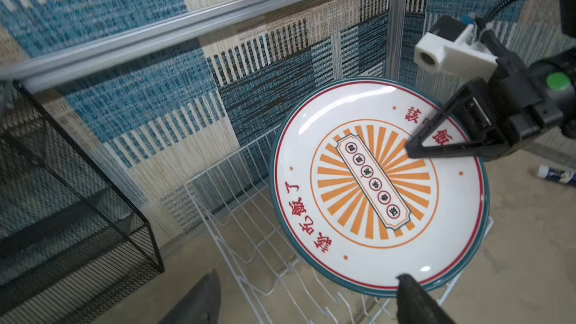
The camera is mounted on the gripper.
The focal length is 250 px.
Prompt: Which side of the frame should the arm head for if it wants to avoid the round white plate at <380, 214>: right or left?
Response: Left

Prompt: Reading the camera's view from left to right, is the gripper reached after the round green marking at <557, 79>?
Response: No

